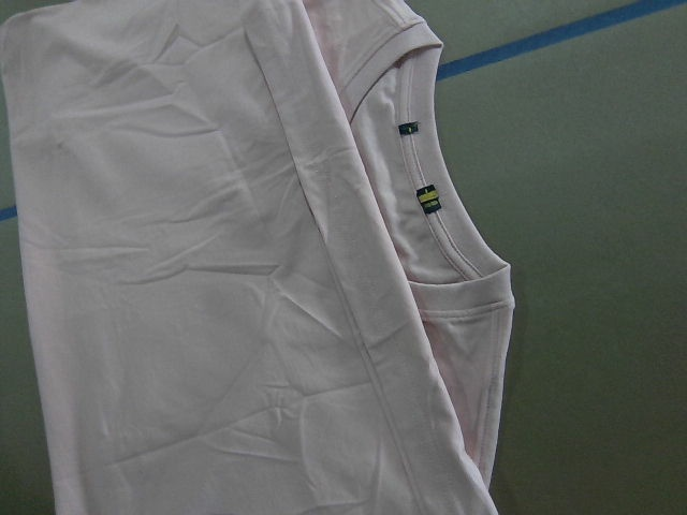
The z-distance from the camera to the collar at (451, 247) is 31.0 cm.
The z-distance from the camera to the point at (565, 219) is 29.3 cm.
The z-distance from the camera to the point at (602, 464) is 27.0 cm.
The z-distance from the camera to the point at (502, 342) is 29.2 cm.
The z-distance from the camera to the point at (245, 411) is 33.5 cm.
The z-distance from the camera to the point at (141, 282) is 37.4 cm.
